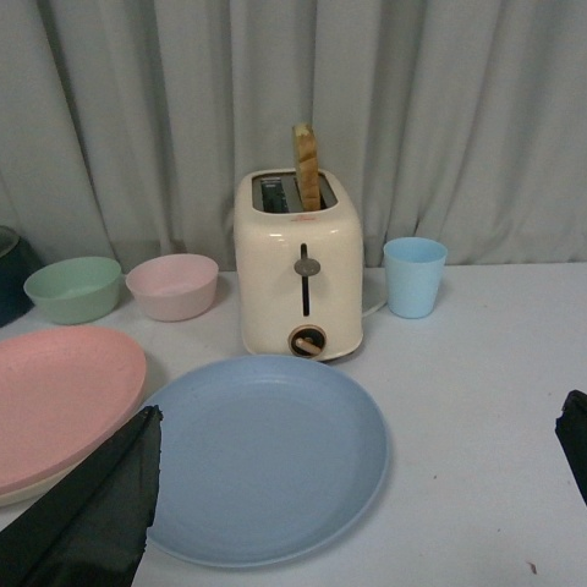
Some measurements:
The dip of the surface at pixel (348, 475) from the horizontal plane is 19 degrees.
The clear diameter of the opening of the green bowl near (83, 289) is 10.8 cm.
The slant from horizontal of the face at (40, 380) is 1 degree.
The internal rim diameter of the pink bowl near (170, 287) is 10.8 cm.
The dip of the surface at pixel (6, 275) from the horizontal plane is 88 degrees.
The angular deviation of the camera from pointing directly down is 60 degrees.
